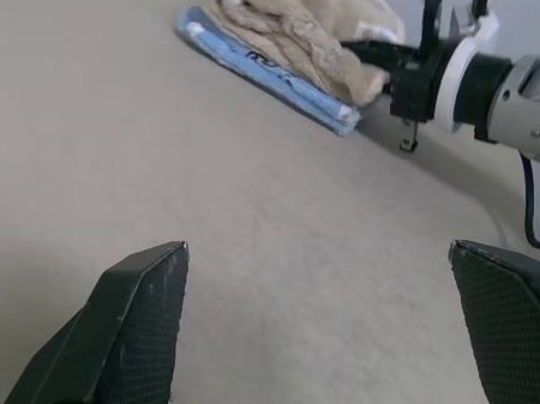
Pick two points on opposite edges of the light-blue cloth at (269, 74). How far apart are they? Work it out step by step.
Physical size ~ 16.9 cm
Edge pixels: (180, 16), (353, 130)
Apparent size = sqrt((353 - 180)**2 + (130 - 16)**2) = 207 px
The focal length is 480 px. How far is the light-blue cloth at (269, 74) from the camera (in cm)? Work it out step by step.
Depth = focal length * physical size / apparent size = 480 * 16.9 / 207 = 39.2 cm
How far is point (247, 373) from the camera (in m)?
0.180
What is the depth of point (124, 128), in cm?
27.0
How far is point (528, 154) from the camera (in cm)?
30.2
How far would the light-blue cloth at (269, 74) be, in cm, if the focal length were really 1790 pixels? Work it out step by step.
Depth = focal length * physical size / apparent size = 1790 * 16.9 / 207 = 146.1 cm
